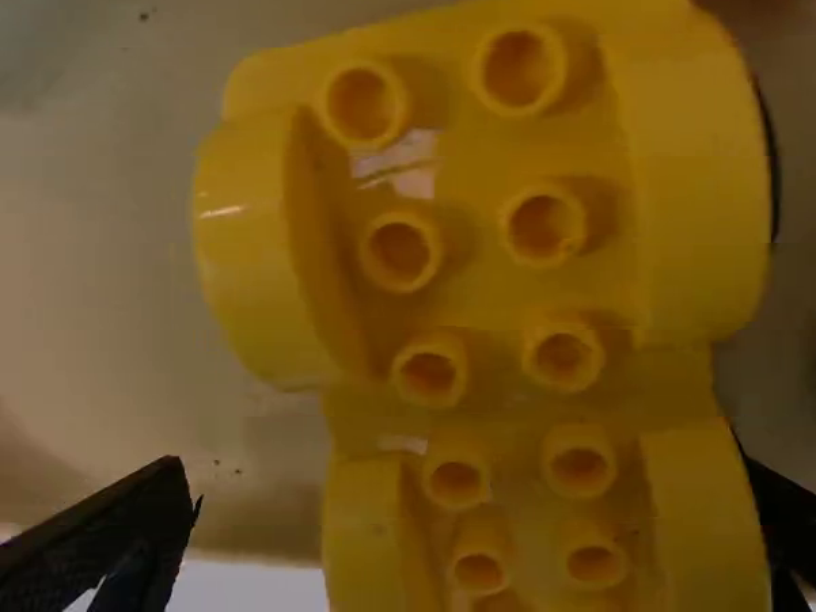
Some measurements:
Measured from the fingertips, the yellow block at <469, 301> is 4.8 centimetres away.
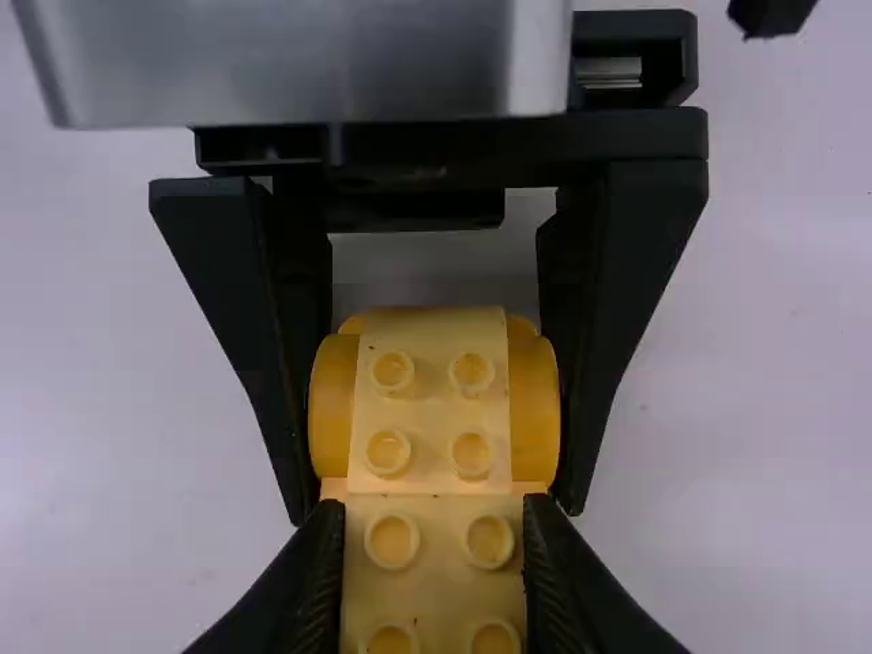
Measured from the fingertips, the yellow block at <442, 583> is 0.9 centimetres away.
